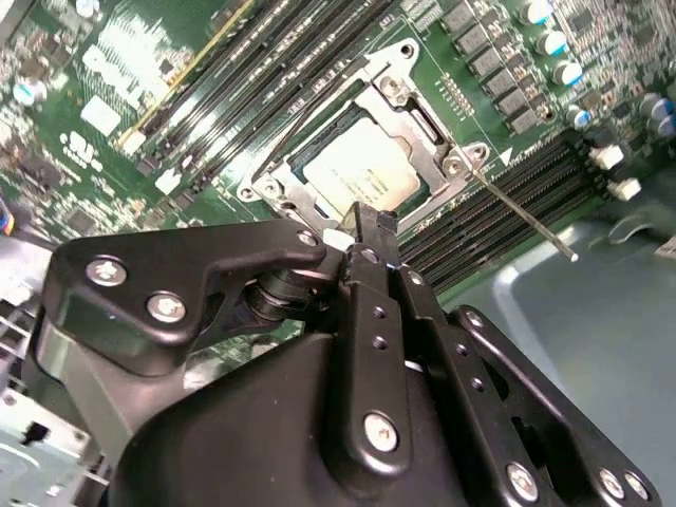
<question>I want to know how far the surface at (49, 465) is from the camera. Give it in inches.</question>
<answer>It's roughly 7 in from the lens.</answer>
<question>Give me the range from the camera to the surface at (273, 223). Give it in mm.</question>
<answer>The depth is 113 mm.</answer>
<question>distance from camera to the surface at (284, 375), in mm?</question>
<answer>Estimated at 73 mm.</answer>
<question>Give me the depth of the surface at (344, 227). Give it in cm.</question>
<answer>It's roughly 16 cm from the lens.</answer>
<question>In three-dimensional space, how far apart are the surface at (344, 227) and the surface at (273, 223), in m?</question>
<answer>Just about 0.05 m.</answer>
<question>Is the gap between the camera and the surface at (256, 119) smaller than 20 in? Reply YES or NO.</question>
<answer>YES.</answer>
